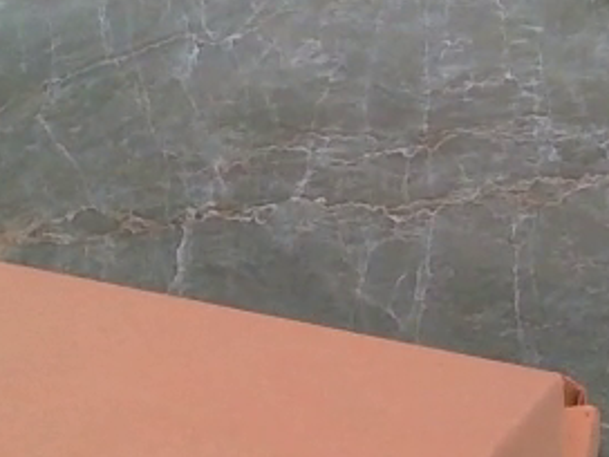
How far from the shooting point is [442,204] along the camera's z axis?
0.228 m

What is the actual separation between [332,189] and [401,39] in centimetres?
5.1

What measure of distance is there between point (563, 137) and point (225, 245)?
3.77 inches

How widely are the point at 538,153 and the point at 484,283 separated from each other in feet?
0.126

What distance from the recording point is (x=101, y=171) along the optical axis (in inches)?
10.63

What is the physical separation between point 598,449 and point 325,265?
0.273ft

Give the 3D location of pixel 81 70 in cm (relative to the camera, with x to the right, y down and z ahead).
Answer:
(-7.1, -5.1, 29.0)

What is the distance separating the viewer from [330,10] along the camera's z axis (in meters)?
0.267

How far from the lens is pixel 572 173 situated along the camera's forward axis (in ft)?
0.719

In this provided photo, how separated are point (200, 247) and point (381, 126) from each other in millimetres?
60

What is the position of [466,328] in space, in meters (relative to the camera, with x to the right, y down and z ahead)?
(0.040, 0.024, 0.212)

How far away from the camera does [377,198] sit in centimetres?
23.5

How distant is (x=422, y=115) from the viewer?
241 mm

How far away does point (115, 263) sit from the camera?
25.4 centimetres

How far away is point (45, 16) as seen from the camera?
12.06 inches

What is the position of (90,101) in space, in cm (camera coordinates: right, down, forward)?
(-6.6, -4.0, 28.3)

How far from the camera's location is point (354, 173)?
0.789 feet

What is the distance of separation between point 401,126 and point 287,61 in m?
0.045
